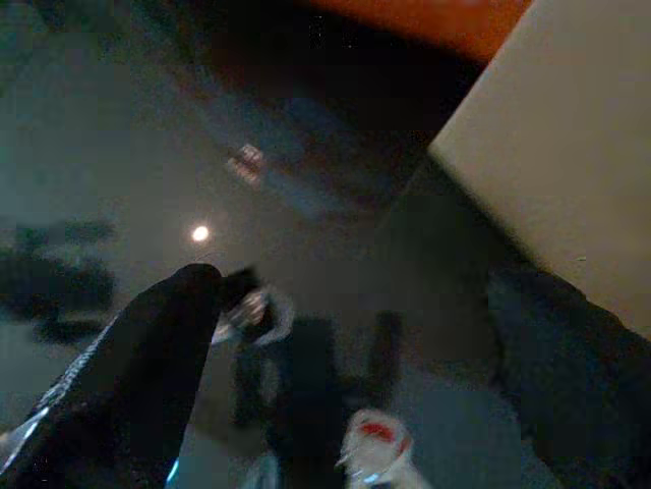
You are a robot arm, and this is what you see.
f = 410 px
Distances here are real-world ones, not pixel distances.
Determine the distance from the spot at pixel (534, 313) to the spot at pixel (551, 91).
6.7cm
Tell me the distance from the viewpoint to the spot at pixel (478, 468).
16.5cm
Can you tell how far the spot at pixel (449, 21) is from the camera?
15.3cm
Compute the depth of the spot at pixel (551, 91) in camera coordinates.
11.2cm
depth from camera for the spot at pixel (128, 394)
6.0cm
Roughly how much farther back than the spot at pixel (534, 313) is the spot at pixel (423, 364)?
9.0cm
